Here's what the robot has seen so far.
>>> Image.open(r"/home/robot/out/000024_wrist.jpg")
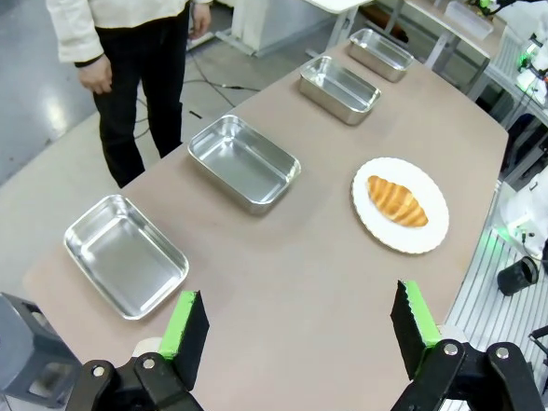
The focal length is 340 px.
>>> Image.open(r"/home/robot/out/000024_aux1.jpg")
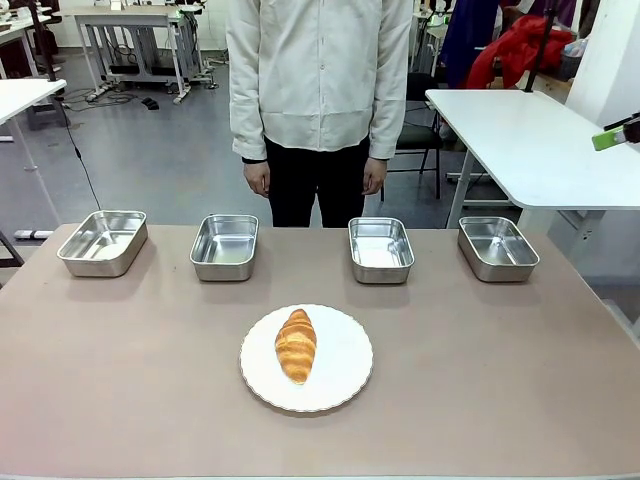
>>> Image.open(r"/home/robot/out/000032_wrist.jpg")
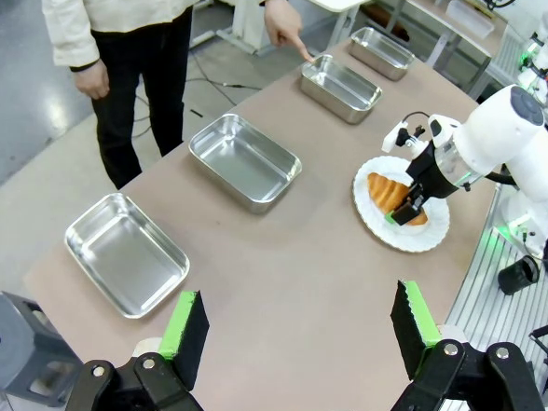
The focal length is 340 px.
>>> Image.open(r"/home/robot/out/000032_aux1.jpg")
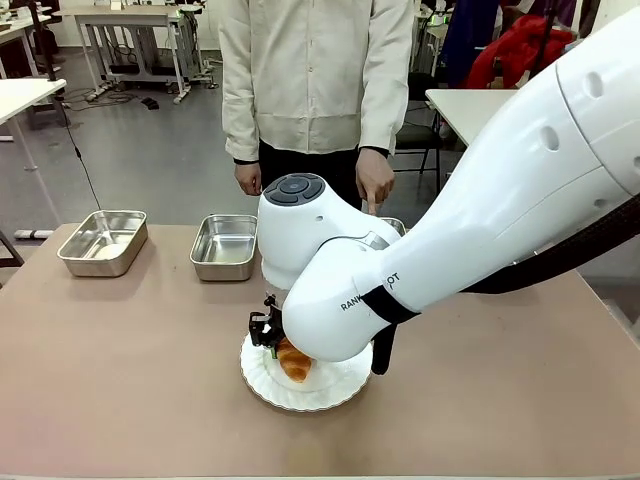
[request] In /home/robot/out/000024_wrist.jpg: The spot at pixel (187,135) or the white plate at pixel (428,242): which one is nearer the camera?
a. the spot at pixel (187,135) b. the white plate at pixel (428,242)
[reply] b
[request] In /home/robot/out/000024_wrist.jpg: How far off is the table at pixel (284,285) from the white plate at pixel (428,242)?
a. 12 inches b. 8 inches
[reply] a
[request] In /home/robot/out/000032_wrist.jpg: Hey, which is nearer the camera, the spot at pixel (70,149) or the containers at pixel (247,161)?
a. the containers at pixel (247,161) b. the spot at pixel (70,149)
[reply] a
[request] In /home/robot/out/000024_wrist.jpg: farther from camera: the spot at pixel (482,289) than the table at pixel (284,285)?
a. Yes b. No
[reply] a
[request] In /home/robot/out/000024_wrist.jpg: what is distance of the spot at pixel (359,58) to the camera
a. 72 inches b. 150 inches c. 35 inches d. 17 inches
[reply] c
